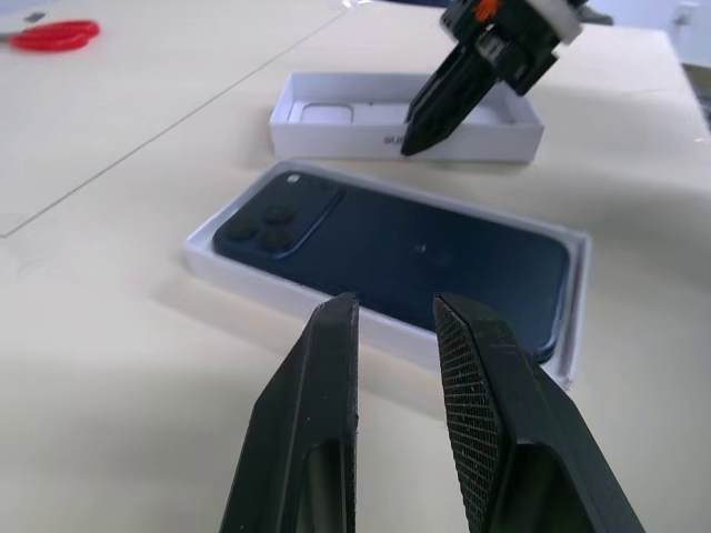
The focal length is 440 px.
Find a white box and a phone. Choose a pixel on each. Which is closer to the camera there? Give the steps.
White box: at (324, 108), depth ~ 33.9 cm
Phone: at (324, 219), depth ~ 21.3 cm
Compare the depths: 21.3 < 33.9
Closer: phone
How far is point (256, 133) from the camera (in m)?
0.32
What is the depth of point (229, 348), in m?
0.18
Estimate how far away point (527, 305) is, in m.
0.17
